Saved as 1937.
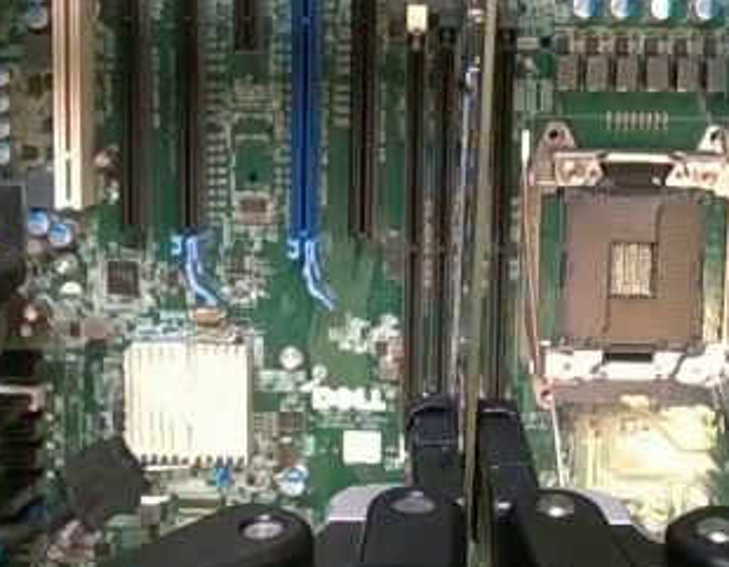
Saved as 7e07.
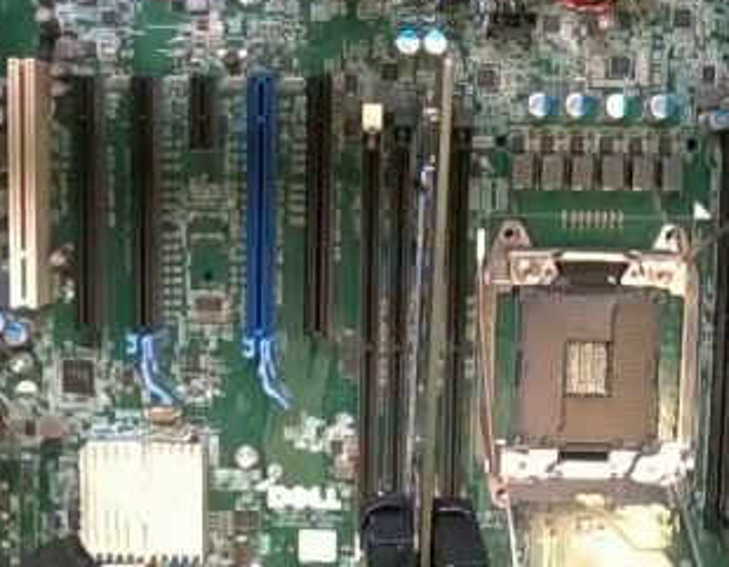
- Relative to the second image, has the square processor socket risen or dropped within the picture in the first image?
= risen
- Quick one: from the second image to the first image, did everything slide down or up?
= up
